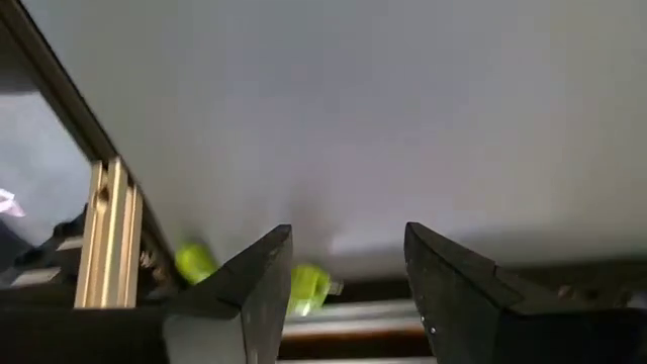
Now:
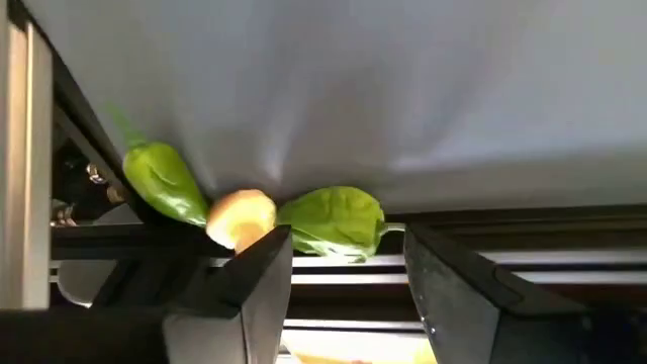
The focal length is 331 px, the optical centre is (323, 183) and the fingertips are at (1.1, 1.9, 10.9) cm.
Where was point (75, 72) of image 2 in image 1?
[151, 208]
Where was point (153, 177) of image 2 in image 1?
[193, 266]
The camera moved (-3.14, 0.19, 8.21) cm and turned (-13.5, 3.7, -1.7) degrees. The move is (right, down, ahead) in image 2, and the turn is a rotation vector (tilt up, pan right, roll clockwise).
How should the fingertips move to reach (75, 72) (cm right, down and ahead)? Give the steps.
In image 1: (151, 208)
Lens distortion: small
Without the rotation = (151, 208) rotated by (13.5, -3.7, 1.7) degrees = (121, 123)
Shift in y = 123 - 72 = 51 px
Pixels from centre = 123 - 183 = -60 px
Depth = (focal length × move down - pixels from centre × move ahead) / shift = (331 × 0.19 - (-60) × 8.21) / 51 = (62.89 - (-492.6)) / 51 = 555.49 / 51 = 10.9 cm
Right of the camera = (x - centre x) × depth / focal length = (75 - 323) × 10.9 / 331 = -8.2 cm
Down from the camera = (y - centre y) × depth / focal length = (72 - 183) × 10.9 / 331 = -3.7 cm
From the fingertips = (right, down, depth) - fingertips = (-8.2, -3.7, 10.9) - (1.1, 1.9, 10.9) = (-9.3, -5.6, 0.0) cm
Would closing now pinch that exact spot? no
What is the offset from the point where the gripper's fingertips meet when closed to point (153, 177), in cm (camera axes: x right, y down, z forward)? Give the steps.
In image 1: (193, 266)
Lens distortion: small, but the shift is too small to rely on once the turn is undone
Depth ≈ 12.8 cm
Right of the camera = (x - centre x) × depth / focal length = (153 - 323) × 12.8 / 331 = -6.6 cm
Down from the camera = (y - centre y) × depth / focal length = (177 - 183) × 12.8 / 331 = -0.2 cm
From the fingertips = (right, down, depth) - fingertips = (-6.6, -0.2, 12.8) - (1.1, 1.9, 10.9) = (-7.7, -2.1, 1.9) cm
Would closing now pinch that exact spot? no
